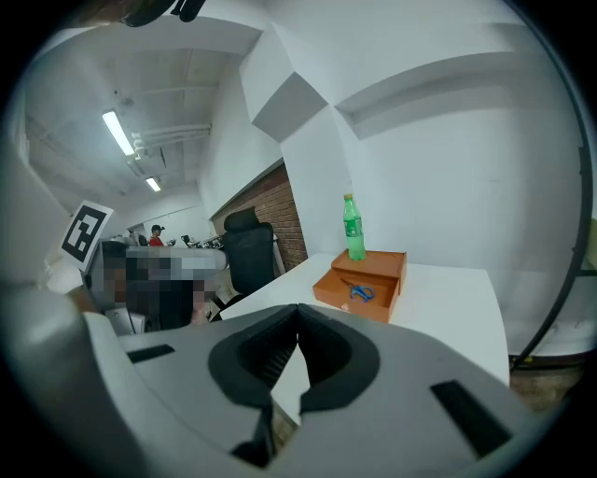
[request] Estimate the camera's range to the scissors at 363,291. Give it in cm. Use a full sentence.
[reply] From where the picture was taken, the scissors at 363,291 is about 39.8 cm away.
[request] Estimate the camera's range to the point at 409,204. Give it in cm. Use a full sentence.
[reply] From where the picture was taken, the point at 409,204 is about 55.2 cm away.
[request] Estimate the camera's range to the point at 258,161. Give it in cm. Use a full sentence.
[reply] From where the picture was taken, the point at 258,161 is about 113.1 cm away.
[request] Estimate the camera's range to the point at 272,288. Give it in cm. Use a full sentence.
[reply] From where the picture was taken, the point at 272,288 is about 58.4 cm away.
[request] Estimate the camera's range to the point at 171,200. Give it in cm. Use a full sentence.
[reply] From where the picture was taken, the point at 171,200 is about 414.3 cm away.
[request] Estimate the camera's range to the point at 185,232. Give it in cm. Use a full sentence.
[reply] From where the picture was taken, the point at 185,232 is about 459.6 cm away.
